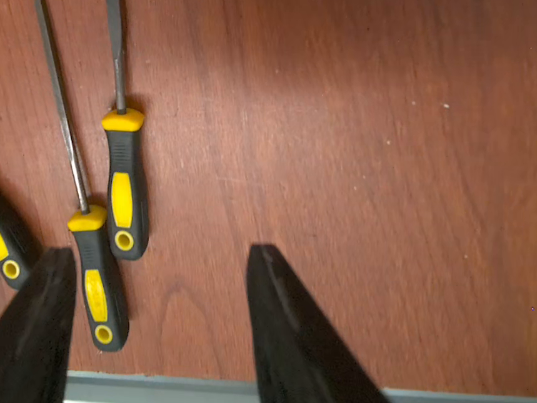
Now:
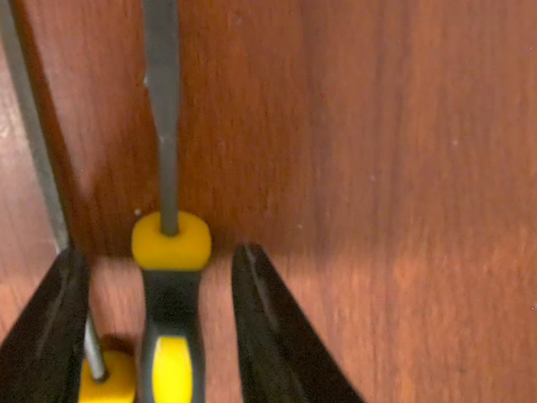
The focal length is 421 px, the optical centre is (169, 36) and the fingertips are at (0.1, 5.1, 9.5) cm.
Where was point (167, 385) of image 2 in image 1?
[119, 204]
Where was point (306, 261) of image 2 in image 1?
[202, 146]
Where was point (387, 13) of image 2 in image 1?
out of view
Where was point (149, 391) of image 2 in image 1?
[108, 213]
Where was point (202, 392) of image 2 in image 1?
[141, 214]
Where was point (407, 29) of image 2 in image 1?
[238, 5]
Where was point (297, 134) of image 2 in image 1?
[188, 64]
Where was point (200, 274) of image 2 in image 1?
[137, 134]
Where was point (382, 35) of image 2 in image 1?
[225, 9]
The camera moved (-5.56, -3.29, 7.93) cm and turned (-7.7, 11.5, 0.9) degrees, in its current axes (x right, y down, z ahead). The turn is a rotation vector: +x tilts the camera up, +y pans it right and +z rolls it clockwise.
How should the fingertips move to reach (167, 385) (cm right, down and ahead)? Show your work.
Match in image 1: (119, 204)
Lens distortion: small
With the camera's turn undone = (119, 204) rotated by (7.7, -11.5, -0.9) degrees = (36, 148)
Shift in y = 148 - 385 = -237 px
Pixels from centre = 148 - 36 = 112 px
Depth = (focal length * move down - pixels from centre * move ahead) / shift = (421 * (-3.29) - 112 * 7.93) / (-237) = (-1385.09 - 888.16) / (-237) = -2273.25 / (-237) = 9.6 cm
Right of the camera ~ 0.0 cm
Down from the camera ~ 7.4 cm
From the fingertips = (right, down, depth) - fingertips = (0.0, 7.4, 9.6) - (0.1, 5.1, 9.5) = (-0.1, 2.3, 0.1) cm
Between the fingers? no
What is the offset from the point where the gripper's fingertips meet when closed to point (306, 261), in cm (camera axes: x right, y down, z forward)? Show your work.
Match in image 1: (202, 146)
Lens distortion: small
With the camera's turn undone = (202, 146) rotated by (7.7, -11.5, -0.9) degrees = (119, 88)
Shift in x = 119 - 306 = -187 px
Pixels from centre = 119 - 169 = -50 px
Depth = (focal length * move right - pixels from centre * move ahead) / shift = (421 * (-5.56) - (-50) * 7.93) / (-187) = (-2340.76 - (-396.5)) / (-187) = -1944.26 / (-187) = 10.4 cm
Right of the camera ~ 3.4 cm
Down from the camera ~ 5.2 cm
From the fingertips = (right, down, depth) - fingertips = (3.4, 5.2, 10.4) - (0.1, 5.1, 9.5) = (3.3, 0.1, 0.9) cm
Between the fingers? maybe
